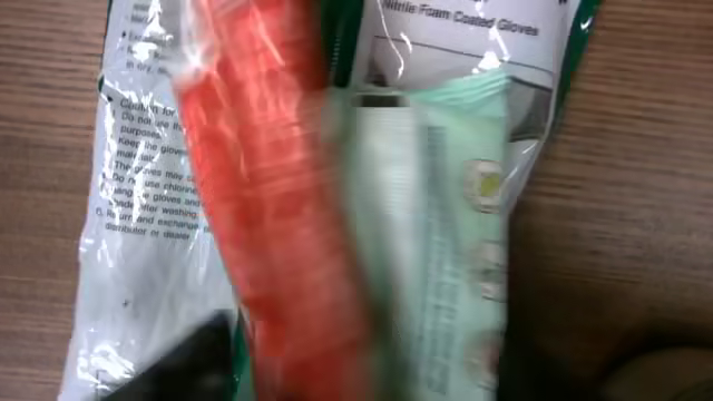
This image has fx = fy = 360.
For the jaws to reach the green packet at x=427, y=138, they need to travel 1.7 cm right, 4.8 cm up and 1.1 cm forward.
